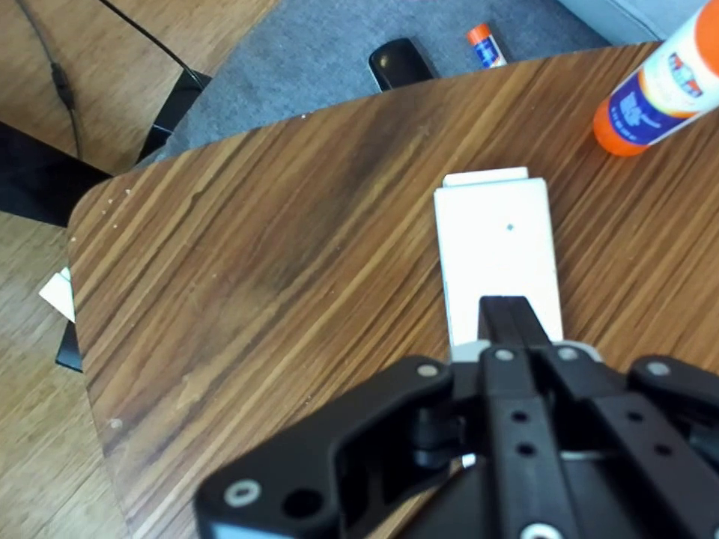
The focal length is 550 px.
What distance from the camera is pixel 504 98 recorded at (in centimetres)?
22.7

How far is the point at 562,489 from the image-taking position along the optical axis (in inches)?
2.93

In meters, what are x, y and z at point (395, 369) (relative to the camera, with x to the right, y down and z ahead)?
(0.008, 0.022, 0.120)

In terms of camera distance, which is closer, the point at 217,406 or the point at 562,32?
the point at 217,406

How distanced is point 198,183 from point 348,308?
8.1 centimetres

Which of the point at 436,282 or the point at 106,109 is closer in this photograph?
the point at 436,282

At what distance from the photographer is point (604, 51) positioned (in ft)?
0.742

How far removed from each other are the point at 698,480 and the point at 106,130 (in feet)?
4.484

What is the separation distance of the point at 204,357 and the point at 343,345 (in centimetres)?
5.7

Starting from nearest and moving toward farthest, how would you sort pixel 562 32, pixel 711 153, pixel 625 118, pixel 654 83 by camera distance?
pixel 654 83
pixel 625 118
pixel 711 153
pixel 562 32

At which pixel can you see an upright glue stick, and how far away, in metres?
(709, 74), 0.147 metres

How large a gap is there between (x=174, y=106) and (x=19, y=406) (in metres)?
0.711

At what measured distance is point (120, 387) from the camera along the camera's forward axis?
0.231 metres

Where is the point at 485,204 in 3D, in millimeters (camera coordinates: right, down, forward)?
(49, -25, 208)

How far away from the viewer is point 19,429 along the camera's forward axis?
121.7 cm

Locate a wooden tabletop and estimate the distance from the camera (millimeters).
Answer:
(260, 262), 229 millimeters

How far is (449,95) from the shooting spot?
0.751 feet

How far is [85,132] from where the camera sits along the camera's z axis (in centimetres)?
126.0

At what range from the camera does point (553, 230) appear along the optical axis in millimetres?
220
